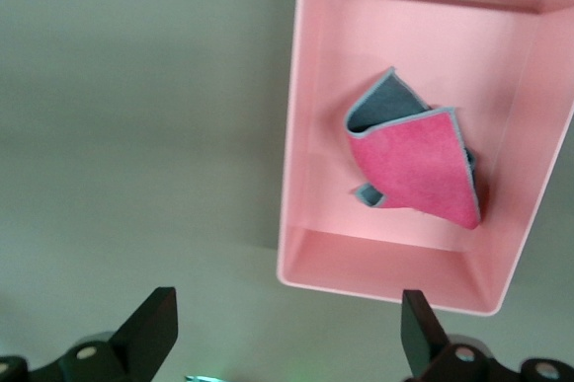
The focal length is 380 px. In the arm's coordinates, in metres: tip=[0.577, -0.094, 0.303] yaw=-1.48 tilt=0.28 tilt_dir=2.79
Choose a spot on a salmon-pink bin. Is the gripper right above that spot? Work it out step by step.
Salmon-pink bin: pixel (501, 53)
Spot straight below the gripper: (338, 115)
Error right in the picture ≈ 0.173 m
Error up in the picture ≈ 0.074 m
Picture right, in the arm's axes = (cos(yaw), sin(yaw)) = (cos(-1.48), sin(-1.48)) = (0.091, -0.996)
Picture up, in the arm's axes = (-sin(yaw), cos(yaw)) = (0.996, 0.091)
Move = error right · picture right + error up · picture up = 0.173 · (0.091, -0.996) + 0.074 · (0.996, 0.091) = (0.089, -0.166) m
New position = tip + move = (0.577, -0.094) + (0.089, -0.166) = (0.666, -0.260) m
Distance to move = √(0.089² + (-0.166)²) = 0.188 m
Lined up (within 0.02 m)? 0.188 ≥ 0.02, so no
